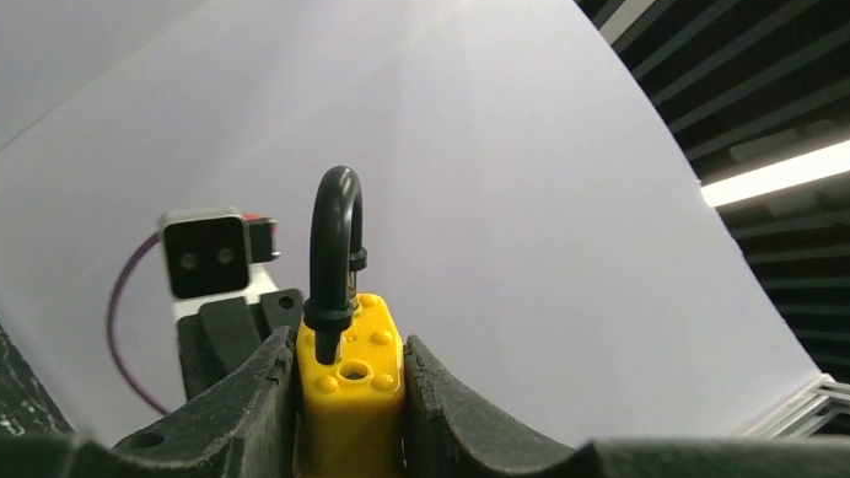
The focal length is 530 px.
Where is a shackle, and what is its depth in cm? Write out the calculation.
Location: (334, 246)
Endpoints: (329, 364), (343, 166)
Apparent size = sqrt((343 - 329)^2 + (364 - 166)^2) = 198 px
Physical size: about 4.4 cm
Depth = focal length * physical size / apparent size = 530 * 4.4 / 198 = 11.8 cm
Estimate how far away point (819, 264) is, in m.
2.297
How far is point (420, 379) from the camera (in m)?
0.110
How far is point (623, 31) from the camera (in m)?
2.388
